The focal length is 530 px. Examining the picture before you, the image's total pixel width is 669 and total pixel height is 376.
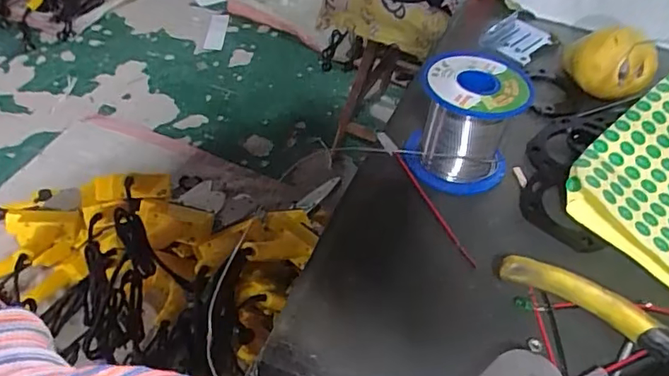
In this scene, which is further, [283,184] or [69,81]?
[69,81]

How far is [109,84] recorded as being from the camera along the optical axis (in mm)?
1678

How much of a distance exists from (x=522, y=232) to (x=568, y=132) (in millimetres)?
102

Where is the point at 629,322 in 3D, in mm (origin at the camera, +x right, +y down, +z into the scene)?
(147, 67, 262)

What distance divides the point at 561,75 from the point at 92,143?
134.3cm

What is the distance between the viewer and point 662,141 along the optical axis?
0.341 metres

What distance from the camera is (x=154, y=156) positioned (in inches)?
56.57

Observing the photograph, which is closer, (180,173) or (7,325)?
(7,325)

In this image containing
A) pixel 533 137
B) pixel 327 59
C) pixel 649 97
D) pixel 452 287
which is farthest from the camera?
pixel 327 59

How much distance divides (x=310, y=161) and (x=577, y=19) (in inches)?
39.99

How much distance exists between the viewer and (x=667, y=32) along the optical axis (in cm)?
49.6

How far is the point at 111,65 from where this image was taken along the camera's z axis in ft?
5.695

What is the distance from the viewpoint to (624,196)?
30.7 cm

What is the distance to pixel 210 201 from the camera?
1.079 meters

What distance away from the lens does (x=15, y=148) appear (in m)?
1.465

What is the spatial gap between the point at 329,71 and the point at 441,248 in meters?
1.573

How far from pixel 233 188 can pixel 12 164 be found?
633mm

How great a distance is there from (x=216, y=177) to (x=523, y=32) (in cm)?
96.8

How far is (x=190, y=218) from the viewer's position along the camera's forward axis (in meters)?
0.885

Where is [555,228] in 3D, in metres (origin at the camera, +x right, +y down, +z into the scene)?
(0.132, 0.024, 0.316)

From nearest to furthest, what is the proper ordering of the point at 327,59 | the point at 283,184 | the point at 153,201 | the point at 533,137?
the point at 533,137 < the point at 153,201 < the point at 283,184 < the point at 327,59

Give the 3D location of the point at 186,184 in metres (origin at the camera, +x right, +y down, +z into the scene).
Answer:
(-0.384, -0.008, 1.360)

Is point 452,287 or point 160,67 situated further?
point 160,67
